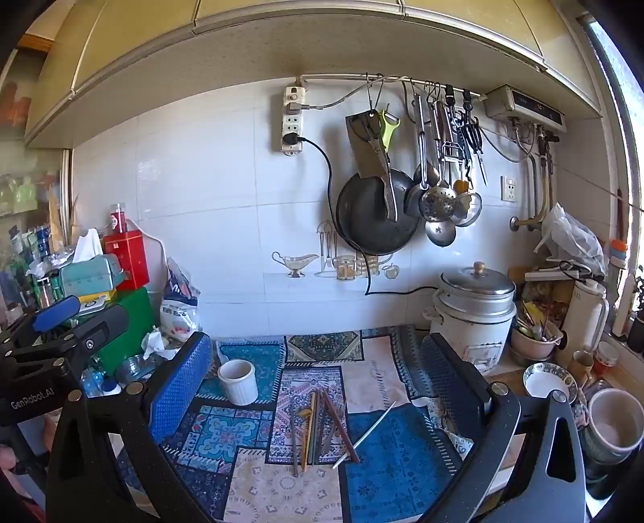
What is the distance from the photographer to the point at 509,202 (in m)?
0.64

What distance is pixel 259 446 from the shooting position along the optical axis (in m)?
0.41

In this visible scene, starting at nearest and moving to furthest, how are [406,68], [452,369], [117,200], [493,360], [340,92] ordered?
[452,369] → [406,68] → [493,360] → [340,92] → [117,200]

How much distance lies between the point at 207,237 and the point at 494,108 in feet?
3.26

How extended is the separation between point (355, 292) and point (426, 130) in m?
0.50

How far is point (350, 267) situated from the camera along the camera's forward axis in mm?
706

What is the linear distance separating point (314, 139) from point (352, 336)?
591 mm

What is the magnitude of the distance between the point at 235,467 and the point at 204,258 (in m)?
0.58

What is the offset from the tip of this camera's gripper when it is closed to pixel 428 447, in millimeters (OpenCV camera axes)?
(231, 334, 237)

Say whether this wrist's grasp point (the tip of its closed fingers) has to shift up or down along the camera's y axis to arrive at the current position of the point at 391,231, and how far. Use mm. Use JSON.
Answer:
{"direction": "up", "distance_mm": 125}

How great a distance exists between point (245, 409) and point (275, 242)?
0.45 metres

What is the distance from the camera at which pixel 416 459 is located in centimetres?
34.5

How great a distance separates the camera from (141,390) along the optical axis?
6.3 centimetres

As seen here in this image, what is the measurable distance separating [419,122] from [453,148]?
0.11 meters

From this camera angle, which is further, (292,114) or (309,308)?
(309,308)

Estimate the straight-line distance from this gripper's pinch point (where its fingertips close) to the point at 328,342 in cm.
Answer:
65.2

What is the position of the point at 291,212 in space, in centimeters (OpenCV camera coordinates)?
(-6.4, -14.5, 66.7)

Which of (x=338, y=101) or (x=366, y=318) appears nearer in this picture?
(x=338, y=101)

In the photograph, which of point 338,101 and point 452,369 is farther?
point 338,101

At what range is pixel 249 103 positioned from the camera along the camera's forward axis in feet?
1.91

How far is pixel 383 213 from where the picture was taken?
58.9cm

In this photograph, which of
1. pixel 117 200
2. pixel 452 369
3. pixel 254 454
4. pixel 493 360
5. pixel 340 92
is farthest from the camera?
pixel 117 200

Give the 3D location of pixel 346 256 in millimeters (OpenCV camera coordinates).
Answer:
(88, -25, 698)

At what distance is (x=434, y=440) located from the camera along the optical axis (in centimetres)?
37.3

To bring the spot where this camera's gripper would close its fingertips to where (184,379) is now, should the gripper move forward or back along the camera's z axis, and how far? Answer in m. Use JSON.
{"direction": "back", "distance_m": 0.048}

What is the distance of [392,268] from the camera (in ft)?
2.31

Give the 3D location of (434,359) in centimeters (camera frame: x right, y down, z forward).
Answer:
(5.4, 4.2, 9.8)
